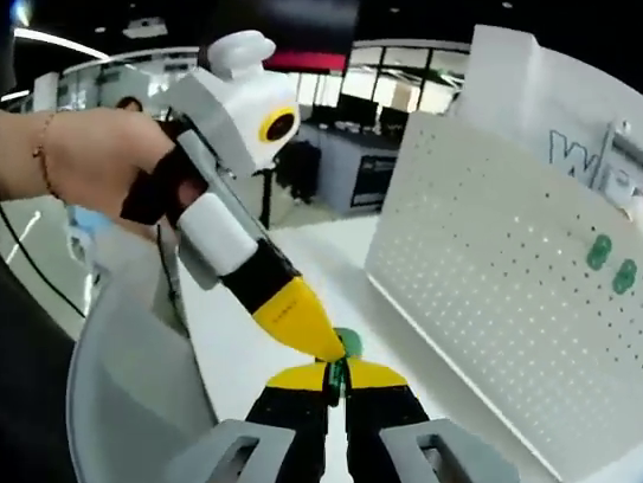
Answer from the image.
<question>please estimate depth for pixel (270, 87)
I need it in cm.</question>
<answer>That's 11.8 cm.</answer>
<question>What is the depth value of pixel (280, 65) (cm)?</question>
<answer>Looks like 57.0 cm.</answer>
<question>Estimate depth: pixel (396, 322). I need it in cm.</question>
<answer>46.0 cm.</answer>
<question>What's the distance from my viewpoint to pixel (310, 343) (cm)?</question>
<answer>Roughly 10.6 cm from the viewpoint.</answer>
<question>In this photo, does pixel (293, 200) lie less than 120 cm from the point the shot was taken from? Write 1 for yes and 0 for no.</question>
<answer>0</answer>
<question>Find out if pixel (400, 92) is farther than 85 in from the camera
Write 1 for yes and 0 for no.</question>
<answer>1</answer>
